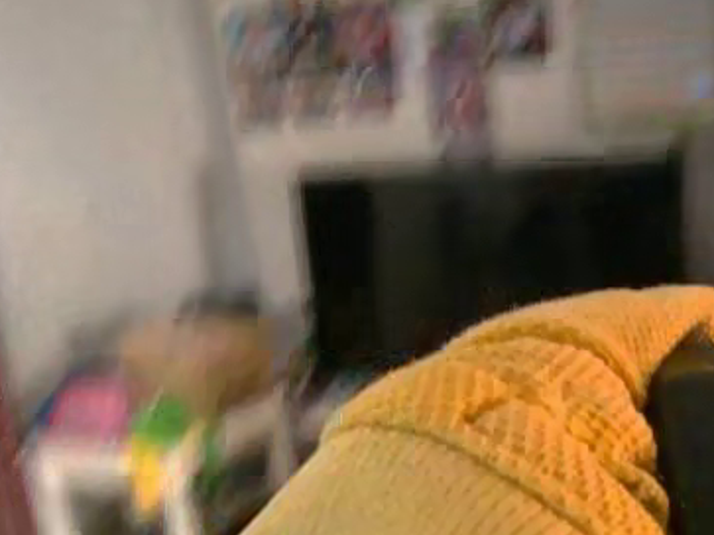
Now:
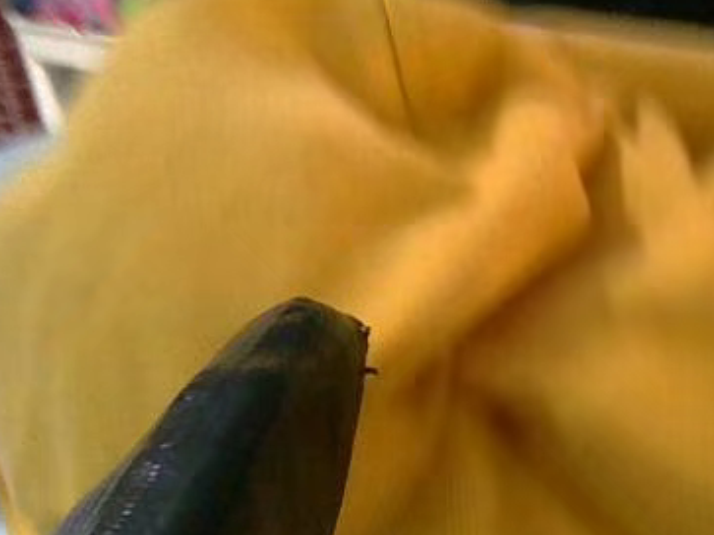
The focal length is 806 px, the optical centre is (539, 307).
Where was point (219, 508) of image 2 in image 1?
on the gripper
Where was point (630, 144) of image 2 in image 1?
out of view
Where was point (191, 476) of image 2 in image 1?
on the gripper
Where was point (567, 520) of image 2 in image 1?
out of view
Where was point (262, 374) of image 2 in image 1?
on the gripper
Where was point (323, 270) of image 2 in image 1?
out of view
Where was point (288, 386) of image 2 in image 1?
on the gripper
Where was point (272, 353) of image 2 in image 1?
on the gripper
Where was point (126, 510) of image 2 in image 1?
on the gripper
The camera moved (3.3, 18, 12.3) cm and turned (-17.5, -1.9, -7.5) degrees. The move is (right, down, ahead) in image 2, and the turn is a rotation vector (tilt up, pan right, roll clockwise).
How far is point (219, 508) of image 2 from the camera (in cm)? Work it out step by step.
Same point in image 1: it moves with the camera, so can't triangulate
Depth by eye ≈ 6.3 cm
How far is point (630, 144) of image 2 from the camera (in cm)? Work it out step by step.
Same point in image 1: out of view, so can't triangulate
Depth by eye ≈ 15.9 cm
